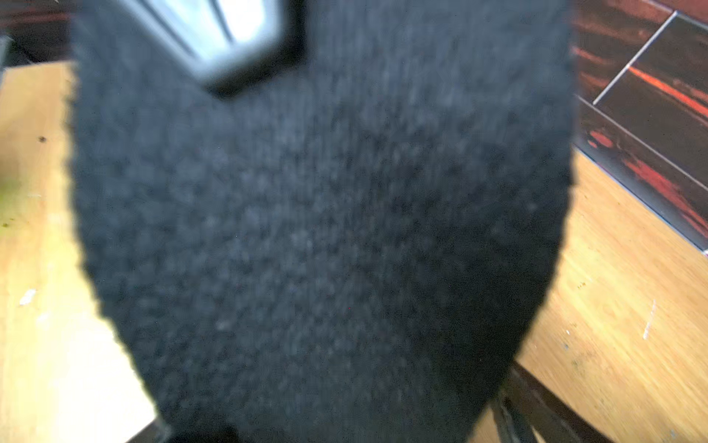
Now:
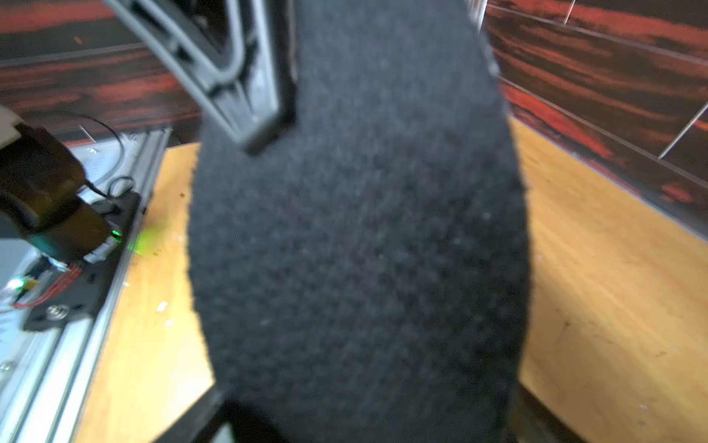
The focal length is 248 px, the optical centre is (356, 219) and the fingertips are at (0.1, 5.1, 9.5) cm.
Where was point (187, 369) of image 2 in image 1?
[76, 374]
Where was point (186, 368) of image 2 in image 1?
[75, 373]
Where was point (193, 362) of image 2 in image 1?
[90, 365]
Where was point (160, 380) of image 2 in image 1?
[37, 394]
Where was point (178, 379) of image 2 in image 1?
[66, 388]
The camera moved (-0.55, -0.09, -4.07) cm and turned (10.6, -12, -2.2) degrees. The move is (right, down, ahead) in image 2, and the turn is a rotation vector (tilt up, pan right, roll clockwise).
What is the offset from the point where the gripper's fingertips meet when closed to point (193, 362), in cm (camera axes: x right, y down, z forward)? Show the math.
Same point in image 1: (90, 365)
Lens distortion: small
Corrected for the turn = (90, 365) rotated by (-10.6, 12, 2.2) degrees = (154, 390)
Parallax in x = 154 − 193 = -39 px
Pixels from centre = 154 − 356 = -202 px
Depth = (focal length × move right − pixels from centre × move ahead) / parallax = (248 × (-0.55) − (-202) × (-4.07)) / (-39) = (-136.4 − 822.14) / (-39) = -958.54 / (-39) = 24.6 cm
Right of the camera ≈ -16.3 cm
Down from the camera ≈ 13.3 cm
From the fingertips = (right, down, depth) − fingertips = (-16.3, 13.3, 24.6) − (0.1, 5.1, 9.5) = (-16.4, 8.2, 15.1) cm
Between the fingers? no
